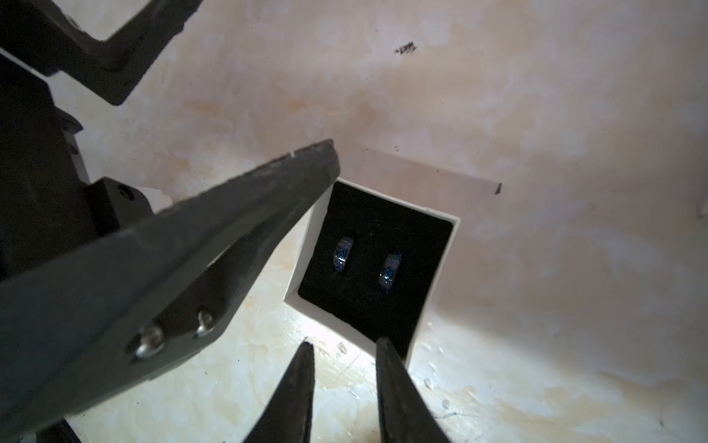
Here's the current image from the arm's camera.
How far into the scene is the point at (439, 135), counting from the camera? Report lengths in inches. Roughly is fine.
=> approximately 6 in
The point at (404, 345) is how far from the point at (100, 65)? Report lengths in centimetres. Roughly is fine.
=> approximately 19 cm
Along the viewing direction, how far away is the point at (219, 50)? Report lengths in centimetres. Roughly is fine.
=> approximately 22 cm
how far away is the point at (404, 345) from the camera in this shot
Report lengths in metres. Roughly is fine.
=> approximately 0.13 m
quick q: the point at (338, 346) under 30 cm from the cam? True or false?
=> true
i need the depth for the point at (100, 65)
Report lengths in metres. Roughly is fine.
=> approximately 0.11 m
